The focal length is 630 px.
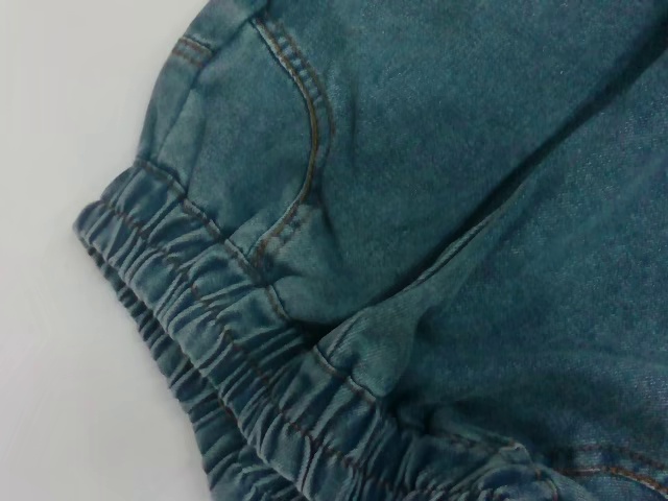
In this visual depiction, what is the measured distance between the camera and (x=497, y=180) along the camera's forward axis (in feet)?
0.84

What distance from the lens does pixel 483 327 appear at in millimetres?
241

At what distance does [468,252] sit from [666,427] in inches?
3.60

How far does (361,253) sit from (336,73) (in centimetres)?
7.9

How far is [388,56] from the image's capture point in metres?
0.27

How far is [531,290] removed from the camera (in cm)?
24.1

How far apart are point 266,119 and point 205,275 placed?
0.235 ft

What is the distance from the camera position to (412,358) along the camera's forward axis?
9.55 inches

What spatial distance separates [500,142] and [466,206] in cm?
3.0

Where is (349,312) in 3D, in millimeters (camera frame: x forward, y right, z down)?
(250, 9, 23)

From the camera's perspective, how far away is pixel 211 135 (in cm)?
27.1

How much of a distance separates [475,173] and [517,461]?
0.11 m

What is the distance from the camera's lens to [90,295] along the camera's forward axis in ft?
0.89

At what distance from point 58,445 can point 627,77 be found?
27.3 centimetres

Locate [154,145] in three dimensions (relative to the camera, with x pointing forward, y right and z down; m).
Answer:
(0.273, -0.073, -0.046)

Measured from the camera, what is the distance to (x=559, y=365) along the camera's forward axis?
238 millimetres

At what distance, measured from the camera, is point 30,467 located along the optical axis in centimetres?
26.0

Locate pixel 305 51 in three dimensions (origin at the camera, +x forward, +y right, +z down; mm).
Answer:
(275, -9, -87)
